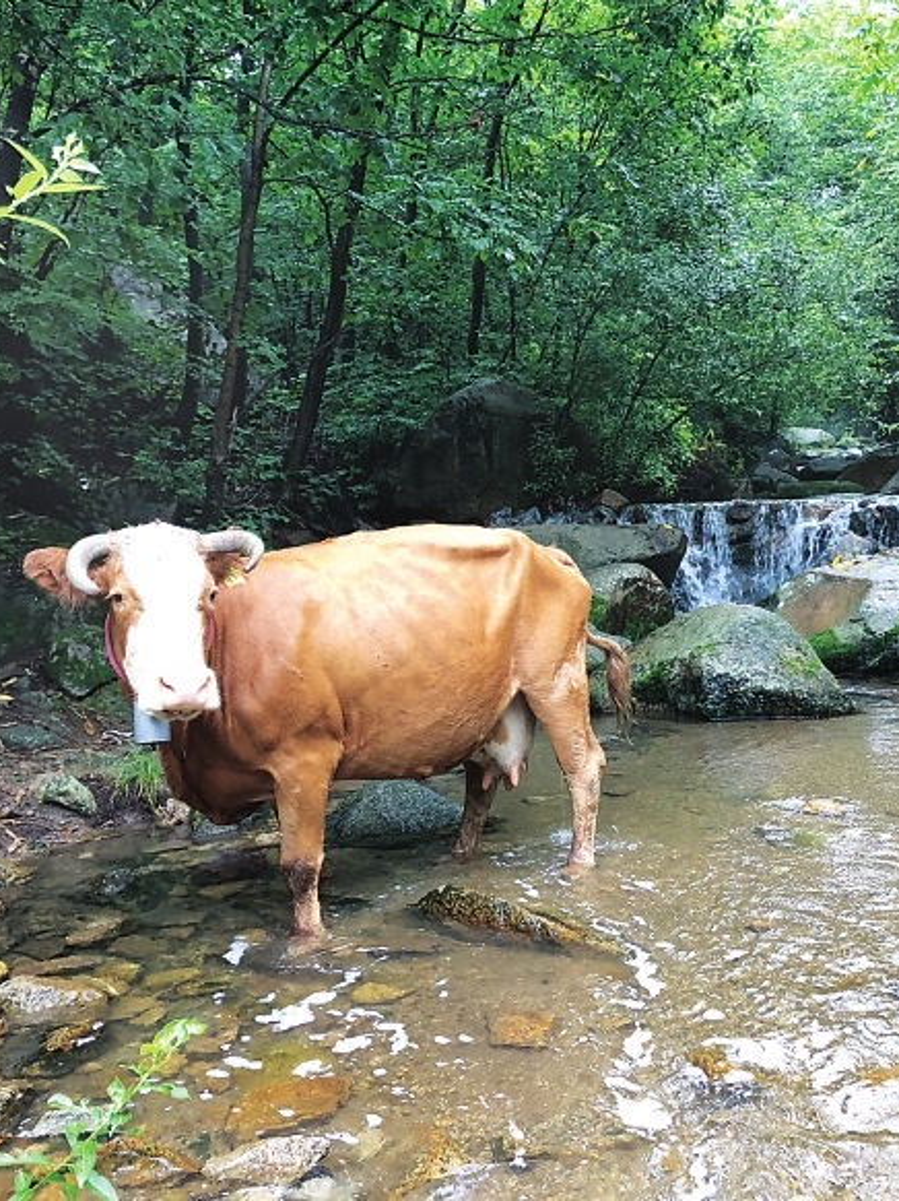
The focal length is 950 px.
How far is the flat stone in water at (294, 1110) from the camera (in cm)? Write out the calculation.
Endpoints: (227, 1119), (349, 1087)
True size ≈ 34.5 cm
Size in the image = √((349 - 227)² + (1119 - 1087)²) = 126 px
Distance from the camera = focal length × true size / size in the image = 950 × 34.5 / 126 = 260.1 cm
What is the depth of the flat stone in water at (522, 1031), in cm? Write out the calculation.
Endpoints: (489, 1028), (554, 1028)
True size ≈ 20.5 cm
Size in the image = 554 - 489 = 65 px
Distance from the camera = focal length × true size / size in the image = 950 × 20.5 / 65 = 299.6 cm
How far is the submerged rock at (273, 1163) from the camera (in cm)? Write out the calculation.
Endpoints: (207, 1160), (322, 1160)
True size ≈ 28.1 cm
Size in the image = 322 - 207 = 115 px
Distance from the camera = focal length × true size / size in the image = 950 × 28.1 / 115 = 232.1 cm
